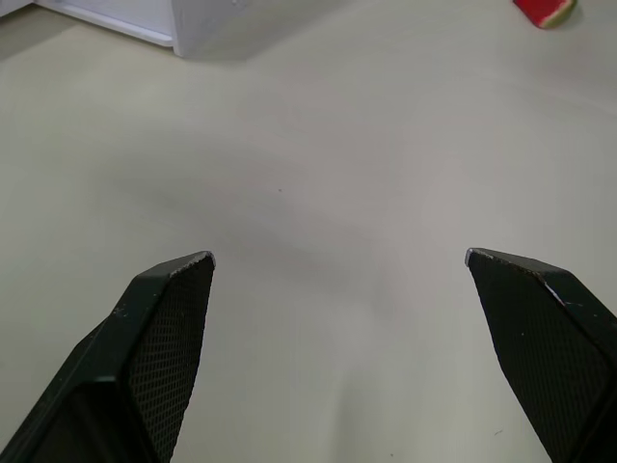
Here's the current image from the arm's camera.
Which is nearer to the camera, would you say: the spot at pixel (395, 431) or the spot at pixel (522, 267)? Reply in plain English.
Weighing the spot at pixel (395, 431) against the spot at pixel (522, 267) for camera distance, the nearer is the spot at pixel (522, 267).
Which would the camera see as farther away: the spot at pixel (551, 328) or the spot at pixel (383, 442)? Reply in plain English.
Between the spot at pixel (383, 442) and the spot at pixel (551, 328), the one that lies farther from the camera is the spot at pixel (383, 442).
The spot at pixel (152, 412) — depth, in millimeters? Reply in plain English.
The spot at pixel (152, 412) is at a depth of 63 millimetres.
In this picture, how far from the camera is the spot at pixel (487, 271), in millimeters? Reply in plain English.
The z-distance from the camera to the spot at pixel (487, 271) is 93 millimetres.
Give me the range from the camera to the spot at pixel (510, 325). Use millimeters. Reply in plain English.
The distance from the camera to the spot at pixel (510, 325) is 82 millimetres.
